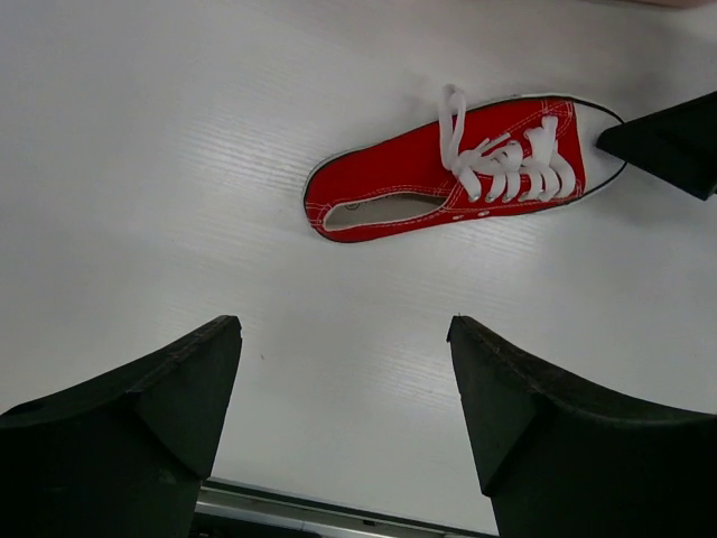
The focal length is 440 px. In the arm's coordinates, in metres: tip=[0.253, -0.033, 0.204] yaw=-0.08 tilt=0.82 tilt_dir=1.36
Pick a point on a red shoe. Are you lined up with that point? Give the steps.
Red shoe: at (517, 156)
Where the gripper would land if lowered vertically: (321, 277)
Offset right in the image ≈ 0.132 m
Offset up in the image ≈ 0.085 m
Image right, in the arm's axes = (cos(yaw), sin(yaw)) = (cos(-0.08), sin(-0.08)) = (0.997, -0.080)
Image up, in the arm's axes = (-sin(yaw), cos(yaw)) = (0.080, 0.997)
Move = offset right · image right + offset up · image up = 0.132 · (0.997, -0.080) + 0.085 · (0.080, 0.997) = (0.138, 0.074) m
Goal = tip + move = (0.253, -0.033) + (0.138, 0.074) = (0.391, 0.041) m
Distance to move = √(0.138² + 0.074²) = 0.157 m
Lined up (within 0.02 m)? 0.157 ≥ 0.02, so no
